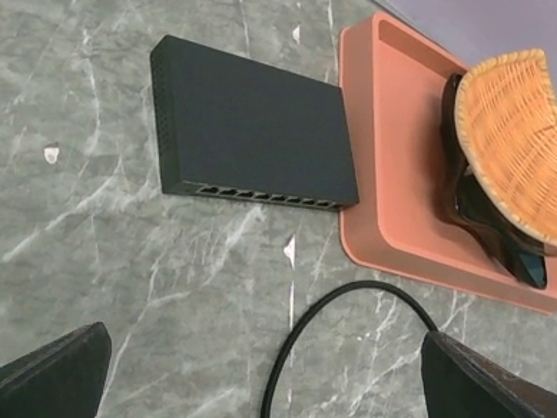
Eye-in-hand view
how far ahead of the gripper tips is the terracotta-coloured tray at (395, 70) along its axis
Answer in inches.
Along the gripper's pointing direction, the terracotta-coloured tray lies ahead of the fingertips by 16.0 inches.
Should the jaws be shifted right to match up with the terracotta-coloured tray? Reply YES or NO.
YES
